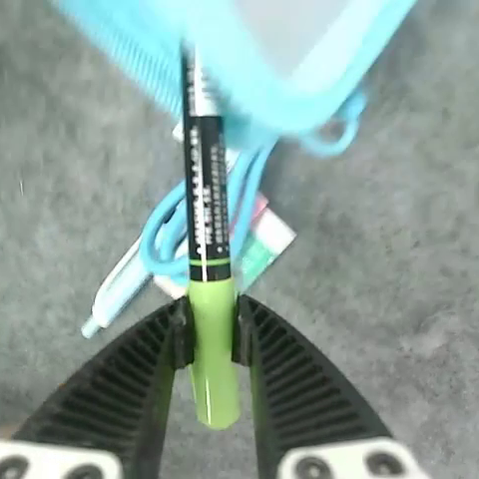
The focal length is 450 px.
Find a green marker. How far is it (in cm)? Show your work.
Position in the image: (211, 289)
Opposite edges: (188, 242), (229, 241)
Apparent size = sqrt((229 - 188)**2 + (242 - 241)**2) = 41 px
Real size ~ 1.2 cm
Distance = focal length * real size / apparent size = 450 * 1.2 / 41 = 13.2 cm
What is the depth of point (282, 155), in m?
0.21
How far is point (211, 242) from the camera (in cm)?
12.7
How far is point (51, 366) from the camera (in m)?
0.22
